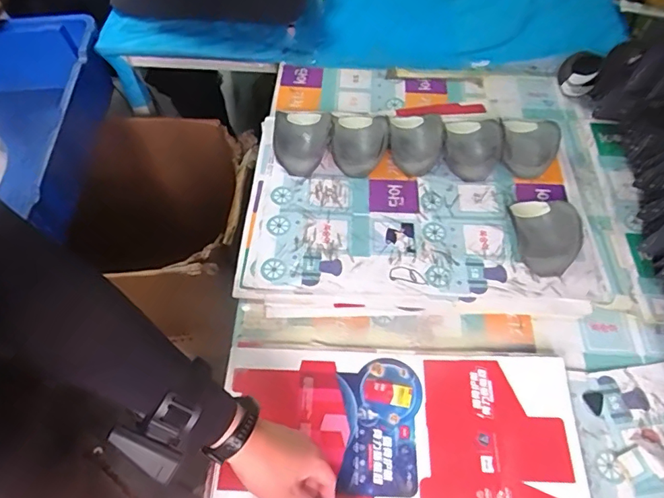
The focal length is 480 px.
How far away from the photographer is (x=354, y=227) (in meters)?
0.825

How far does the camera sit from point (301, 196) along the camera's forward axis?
0.860m

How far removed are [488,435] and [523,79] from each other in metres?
0.807

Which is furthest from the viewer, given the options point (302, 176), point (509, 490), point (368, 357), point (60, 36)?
point (60, 36)

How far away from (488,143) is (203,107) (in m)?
1.014

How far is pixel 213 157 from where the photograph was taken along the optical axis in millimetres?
1422

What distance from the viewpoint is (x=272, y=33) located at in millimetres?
1121

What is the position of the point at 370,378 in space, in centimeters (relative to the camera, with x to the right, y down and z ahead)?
(5.4, 18.3, 67.9)

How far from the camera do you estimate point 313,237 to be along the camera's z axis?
0.810 meters

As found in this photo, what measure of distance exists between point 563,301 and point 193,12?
103.6 cm

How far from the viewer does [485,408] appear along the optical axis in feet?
2.167

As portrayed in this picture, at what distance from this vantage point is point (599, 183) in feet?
3.110

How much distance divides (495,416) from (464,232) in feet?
1.005

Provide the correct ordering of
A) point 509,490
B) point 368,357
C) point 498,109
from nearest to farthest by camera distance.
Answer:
point 509,490 < point 368,357 < point 498,109

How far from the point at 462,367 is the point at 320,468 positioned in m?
0.273

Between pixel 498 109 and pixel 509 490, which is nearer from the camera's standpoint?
pixel 509 490

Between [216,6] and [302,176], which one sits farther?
[216,6]

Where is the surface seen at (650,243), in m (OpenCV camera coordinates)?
(0.515, -0.008, 0.779)

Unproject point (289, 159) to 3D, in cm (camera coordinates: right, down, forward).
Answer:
(-7.8, -16.6, 89.2)

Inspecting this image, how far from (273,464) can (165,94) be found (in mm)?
1433

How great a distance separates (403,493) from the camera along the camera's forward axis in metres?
0.604

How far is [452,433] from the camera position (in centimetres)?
64.5

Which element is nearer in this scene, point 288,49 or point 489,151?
point 489,151
